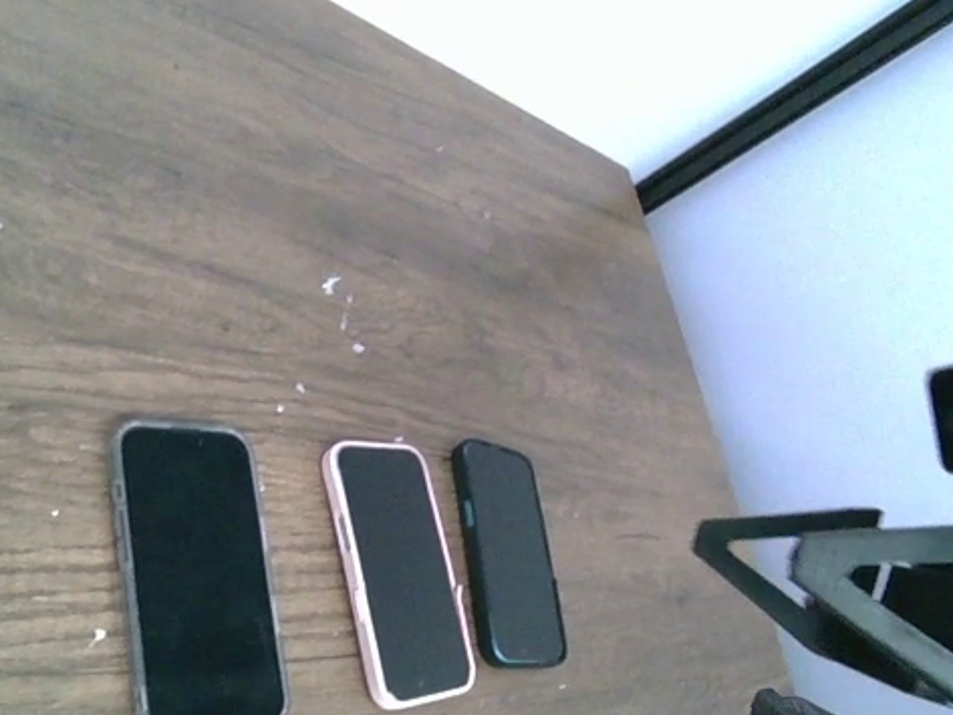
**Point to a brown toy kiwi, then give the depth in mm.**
No brown toy kiwi in view.

**Find a black-screened phone. Give the pixel, then the depth in mm.**
196,579, 372 millimetres

